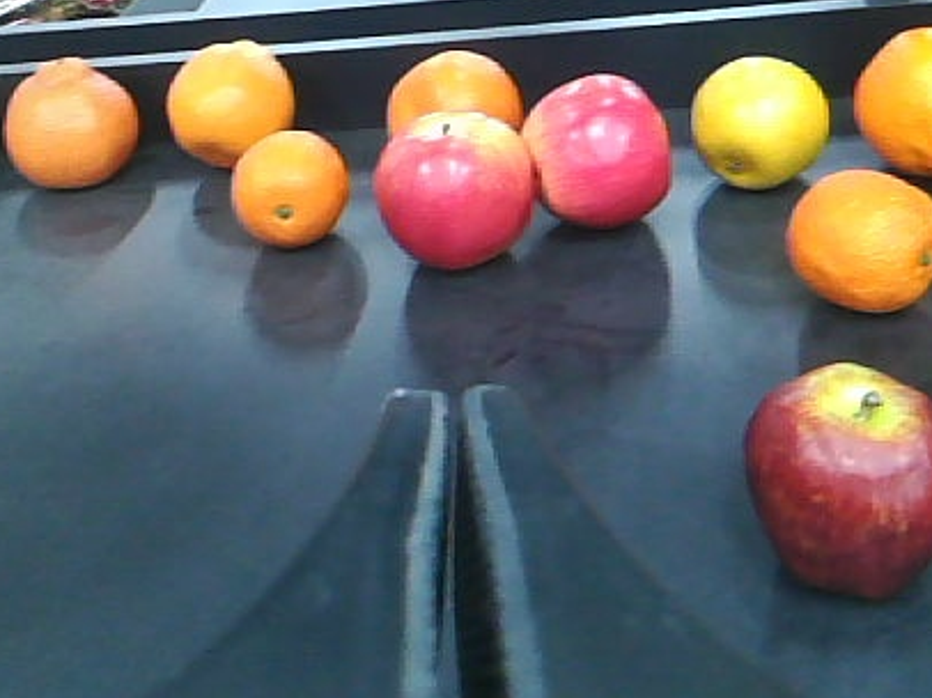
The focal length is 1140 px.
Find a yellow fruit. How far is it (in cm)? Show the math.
Location: (758, 118)
Edges: (712, 168), (806, 74)
Size in the image = √((806 - 712)² + (168 - 74)²) = 133 px
Physical size ≈ 8.1 cm
Depth = focal length × physical size / size in the image = 1140 × 8.1 / 133 = 69.4 cm
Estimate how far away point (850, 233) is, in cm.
56.9
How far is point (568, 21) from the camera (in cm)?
97.5
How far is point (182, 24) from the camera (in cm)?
102.0
